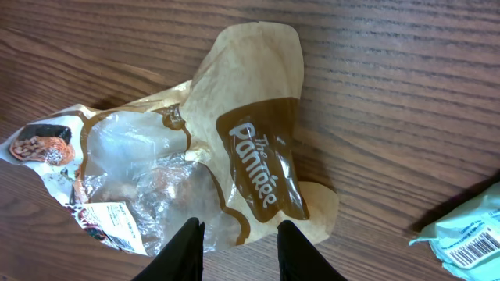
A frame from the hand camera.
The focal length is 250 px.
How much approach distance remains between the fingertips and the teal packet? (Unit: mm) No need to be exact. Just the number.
41
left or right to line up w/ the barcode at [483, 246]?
right
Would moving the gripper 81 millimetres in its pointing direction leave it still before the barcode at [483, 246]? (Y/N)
N
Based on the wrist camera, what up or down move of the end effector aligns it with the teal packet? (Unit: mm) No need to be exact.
down by 44
